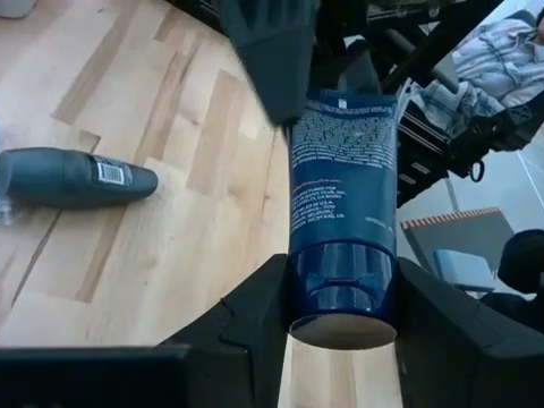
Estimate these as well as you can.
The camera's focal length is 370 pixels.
the glossy dark blue tube at [343, 193] or the surface at [515, 339] in front - the surface at [515, 339]
the surface at [508, 194] z-depth - 322.9 cm
the surface at [466, 184]/the surface at [319, 333] farther from lens - the surface at [466, 184]
more distant of the surface at [221, 103] / the surface at [453, 294] - the surface at [221, 103]
depth reading for the surface at [272, 105] - 12.5 cm
